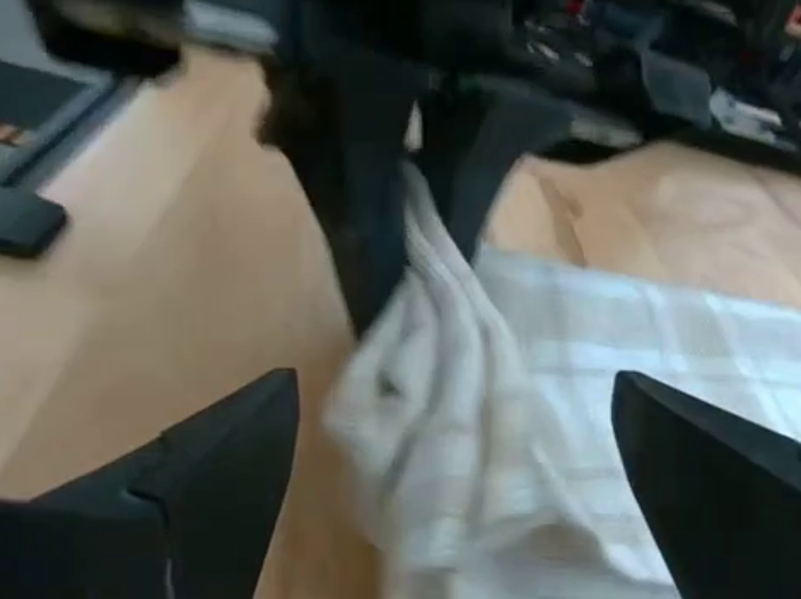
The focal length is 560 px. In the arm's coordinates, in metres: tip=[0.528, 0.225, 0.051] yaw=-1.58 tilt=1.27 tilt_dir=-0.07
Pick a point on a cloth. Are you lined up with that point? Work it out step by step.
Cloth: at (467, 413)
Spot straight below the gripper: (428, 466)
Offset right in the image: about 0.009 m
Offset up in the image: about 0.013 m
Image right, in the arm's axes = (cos(yaw), sin(yaw)) = (cos(-1.58), sin(-1.58)) = (-0.009, -1.000)
Image up, in the arm's axes = (-sin(yaw), cos(yaw)) = (1.000, -0.009)
Move = offset right * image right + offset up * image up = 0.009 * (-0.009, -1.000) + 0.013 * (1.000, -0.009) = (0.013, -0.009) m
New position = tip + move = (0.528, 0.225) + (0.013, -0.009) = (0.541, 0.216) m
Length of the move = sqrt(0.013^2 + (-0.009)^2) = 0.016 m
Lined up (within 0.02 m)? 0.016 < 0.02, so yes
